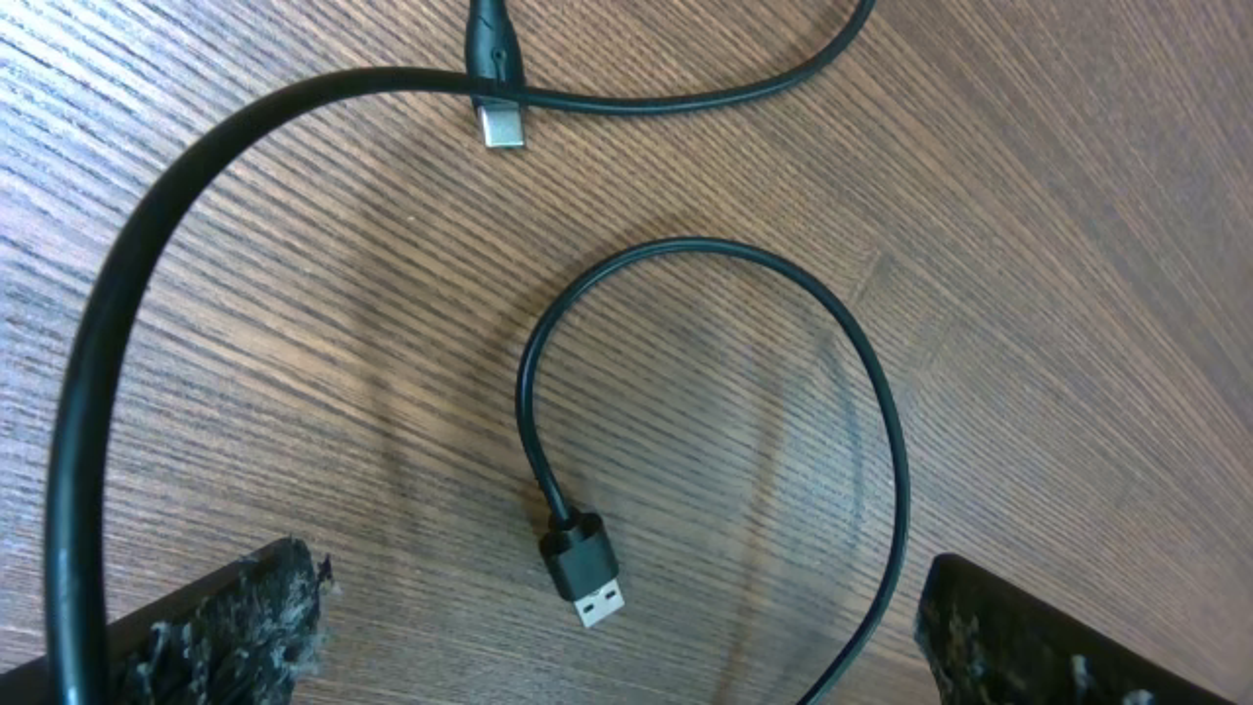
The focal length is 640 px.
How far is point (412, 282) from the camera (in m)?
0.125
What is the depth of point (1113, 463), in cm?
24.1
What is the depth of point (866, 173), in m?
0.165
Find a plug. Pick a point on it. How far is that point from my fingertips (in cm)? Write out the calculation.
Where the fingertips would meet: pixel (621, 579), depth ≈ 9.5 cm
Plug: pixel (576, 549), depth ≈ 14.2 cm
Forward = object depth − fingertip depth = 14.2 − 9.5 = 4.7 cm
Right of the fingertips ≈ -1.0 cm
Down from the fingertips ≈ 1.0 cm
Total distance = √(forward² + right² + down²) = √(4.7² + (-1.0)² + 1.0²) = 4.9 cm
